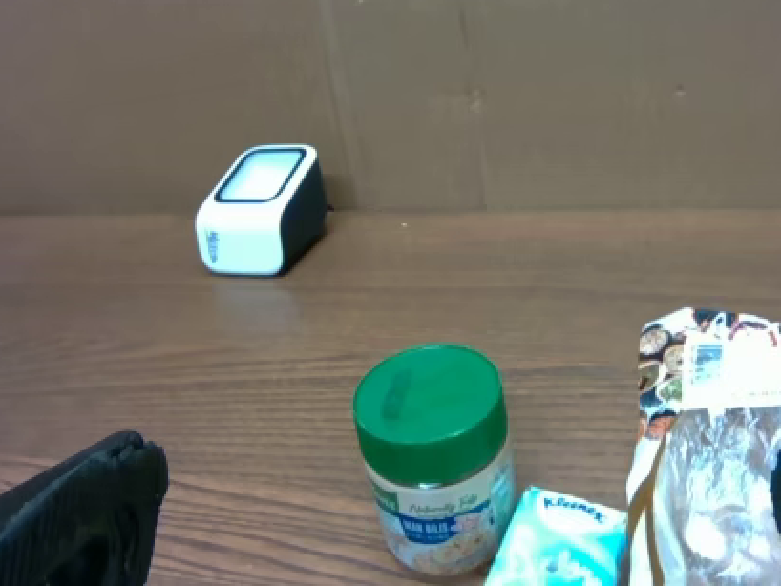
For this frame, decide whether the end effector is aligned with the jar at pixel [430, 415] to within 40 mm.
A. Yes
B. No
B.
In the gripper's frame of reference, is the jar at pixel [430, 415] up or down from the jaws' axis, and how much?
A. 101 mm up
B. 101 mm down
B.
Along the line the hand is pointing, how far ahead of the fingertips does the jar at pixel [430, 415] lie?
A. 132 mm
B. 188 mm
A.
